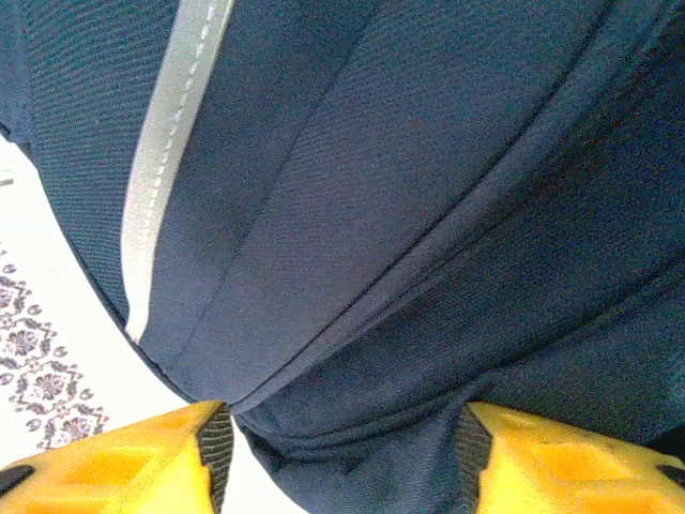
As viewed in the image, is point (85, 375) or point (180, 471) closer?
point (180, 471)

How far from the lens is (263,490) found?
35.0 cm

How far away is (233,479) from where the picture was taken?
1.281ft

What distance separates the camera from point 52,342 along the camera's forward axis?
1.642ft

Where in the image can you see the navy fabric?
(375, 214)

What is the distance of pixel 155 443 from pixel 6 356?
1.763 feet

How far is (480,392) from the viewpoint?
0.078 meters

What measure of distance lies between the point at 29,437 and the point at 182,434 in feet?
1.700

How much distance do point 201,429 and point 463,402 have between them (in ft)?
0.164

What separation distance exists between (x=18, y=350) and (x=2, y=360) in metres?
0.017

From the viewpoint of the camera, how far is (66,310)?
520 mm

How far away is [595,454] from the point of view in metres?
0.068

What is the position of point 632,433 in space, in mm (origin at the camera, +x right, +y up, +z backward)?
(47, -28, -68)

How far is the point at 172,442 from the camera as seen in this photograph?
0.071 meters

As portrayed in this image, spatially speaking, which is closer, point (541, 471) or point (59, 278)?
point (541, 471)

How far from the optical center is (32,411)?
0.465 m

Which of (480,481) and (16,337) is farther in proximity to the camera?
(16,337)

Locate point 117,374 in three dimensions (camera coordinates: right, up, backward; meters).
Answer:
(-0.282, -0.141, -0.522)
